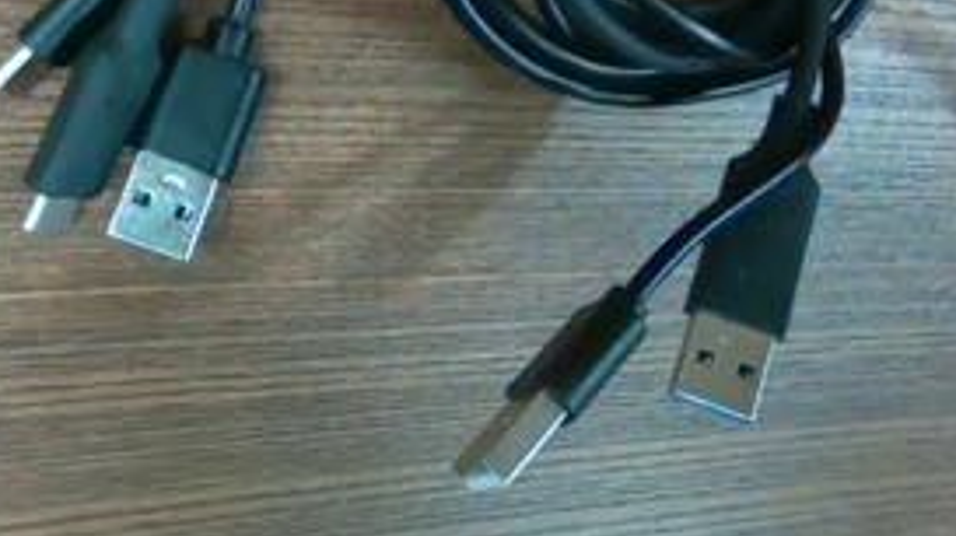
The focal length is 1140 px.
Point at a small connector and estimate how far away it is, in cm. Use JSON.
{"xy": [190, 141], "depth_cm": 15.9}
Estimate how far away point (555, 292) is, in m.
0.198
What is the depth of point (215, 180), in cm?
16.0
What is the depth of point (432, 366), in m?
0.191
